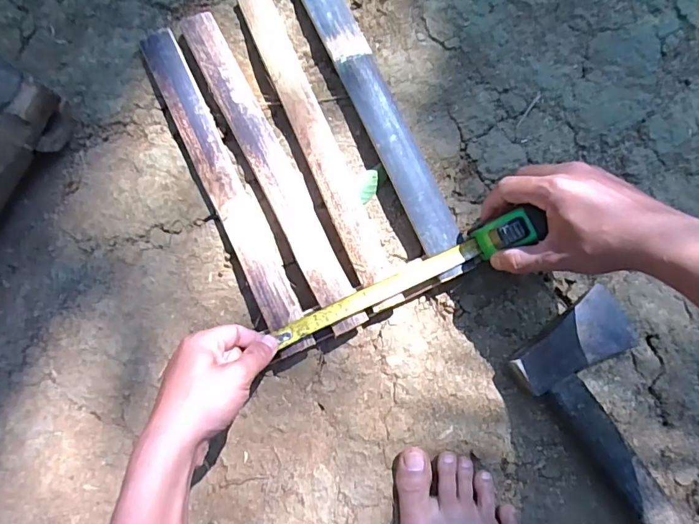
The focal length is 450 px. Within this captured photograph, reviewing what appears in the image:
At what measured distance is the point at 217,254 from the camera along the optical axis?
1.487 ft

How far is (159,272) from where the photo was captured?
1.484 feet

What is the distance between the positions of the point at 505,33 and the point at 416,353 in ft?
1.147

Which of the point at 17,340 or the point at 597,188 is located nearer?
the point at 597,188

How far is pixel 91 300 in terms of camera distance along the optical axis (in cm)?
45.2

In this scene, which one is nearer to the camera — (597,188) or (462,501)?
(597,188)

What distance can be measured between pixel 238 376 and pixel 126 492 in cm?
10.4

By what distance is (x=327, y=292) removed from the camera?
429 millimetres

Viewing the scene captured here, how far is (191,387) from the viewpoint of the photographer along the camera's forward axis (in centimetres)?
34.2

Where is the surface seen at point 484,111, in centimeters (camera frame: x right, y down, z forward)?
(14.0, -15.7, 47.7)

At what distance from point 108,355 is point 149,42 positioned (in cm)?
31.9

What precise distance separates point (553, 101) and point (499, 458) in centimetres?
36.7

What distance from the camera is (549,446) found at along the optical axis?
437mm

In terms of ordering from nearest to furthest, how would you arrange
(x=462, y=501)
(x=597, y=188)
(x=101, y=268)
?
(x=597, y=188) → (x=462, y=501) → (x=101, y=268)

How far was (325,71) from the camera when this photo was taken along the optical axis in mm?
474

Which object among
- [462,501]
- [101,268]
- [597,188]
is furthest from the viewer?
[101,268]

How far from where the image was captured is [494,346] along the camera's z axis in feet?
1.488

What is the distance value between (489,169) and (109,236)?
0.393m

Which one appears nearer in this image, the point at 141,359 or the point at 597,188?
the point at 597,188

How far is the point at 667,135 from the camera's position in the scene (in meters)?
0.469

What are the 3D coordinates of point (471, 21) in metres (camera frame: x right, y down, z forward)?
(0.129, -0.256, 0.485)

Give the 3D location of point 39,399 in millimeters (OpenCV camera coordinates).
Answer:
(-305, 135, 443)

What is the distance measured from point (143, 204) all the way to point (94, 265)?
79 millimetres
